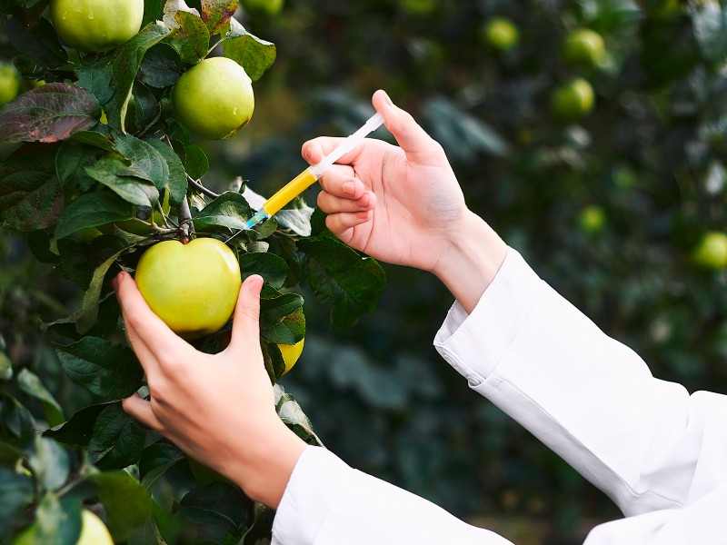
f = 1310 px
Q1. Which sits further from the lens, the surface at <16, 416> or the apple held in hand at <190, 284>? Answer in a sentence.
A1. The surface at <16, 416> is further away.

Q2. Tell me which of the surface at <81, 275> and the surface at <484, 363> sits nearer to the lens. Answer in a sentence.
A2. Pretty sure it's the surface at <81, 275>.

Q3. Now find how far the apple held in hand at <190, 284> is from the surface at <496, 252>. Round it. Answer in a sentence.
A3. The distance is about 0.41 m.

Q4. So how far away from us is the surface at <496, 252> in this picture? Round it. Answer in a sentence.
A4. It's 1.28 m away.

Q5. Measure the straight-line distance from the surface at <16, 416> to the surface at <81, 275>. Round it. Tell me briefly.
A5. Just about 0.22 m.

